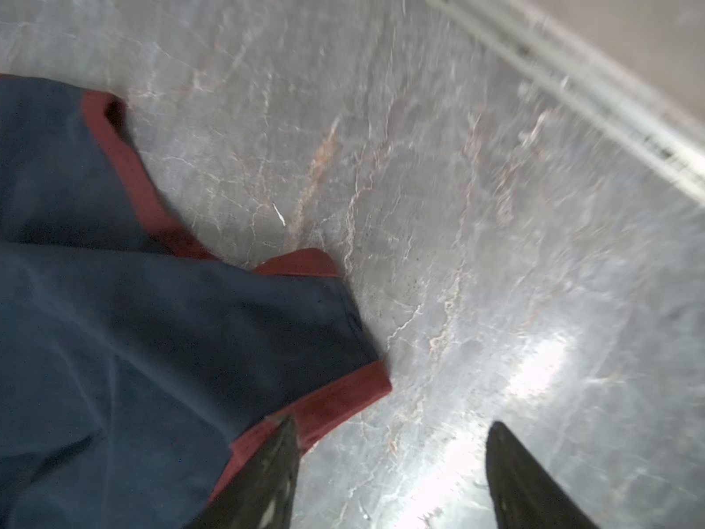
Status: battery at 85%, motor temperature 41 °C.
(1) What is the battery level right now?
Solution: 85%
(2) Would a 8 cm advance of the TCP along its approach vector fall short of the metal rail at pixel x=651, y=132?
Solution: yes
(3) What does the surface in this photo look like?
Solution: It is a shiny grey, stone-like surface with pale and brownish veins.
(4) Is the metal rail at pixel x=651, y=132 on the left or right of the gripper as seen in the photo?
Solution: right
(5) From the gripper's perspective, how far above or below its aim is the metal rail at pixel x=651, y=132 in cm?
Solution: 7.5 cm up
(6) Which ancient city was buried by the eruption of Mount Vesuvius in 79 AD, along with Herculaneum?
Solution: The city of Pompeii was buried by that eruption.
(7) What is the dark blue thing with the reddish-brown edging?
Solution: A piece of fabric
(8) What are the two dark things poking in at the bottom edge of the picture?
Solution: The gripper's fingers
